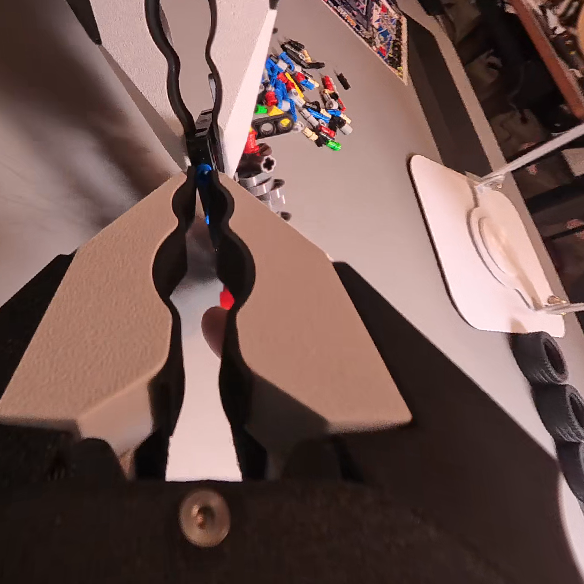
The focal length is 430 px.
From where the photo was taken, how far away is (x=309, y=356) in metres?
0.078

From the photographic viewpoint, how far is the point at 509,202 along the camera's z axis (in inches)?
22.32

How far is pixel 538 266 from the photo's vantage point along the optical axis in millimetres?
557

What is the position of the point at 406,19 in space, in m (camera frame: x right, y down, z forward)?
(0.154, -0.380, 0.577)

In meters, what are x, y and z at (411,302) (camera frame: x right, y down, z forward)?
(0.082, 0.002, 0.347)

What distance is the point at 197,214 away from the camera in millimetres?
214

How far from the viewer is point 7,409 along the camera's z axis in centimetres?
6.2

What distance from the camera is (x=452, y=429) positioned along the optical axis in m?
0.073

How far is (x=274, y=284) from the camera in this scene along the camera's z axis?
0.297 feet

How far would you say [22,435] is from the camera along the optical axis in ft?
0.197

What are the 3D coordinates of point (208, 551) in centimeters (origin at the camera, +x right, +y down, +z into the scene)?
(-1.0, 2.7, 5.2)

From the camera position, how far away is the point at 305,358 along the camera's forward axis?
0.078m
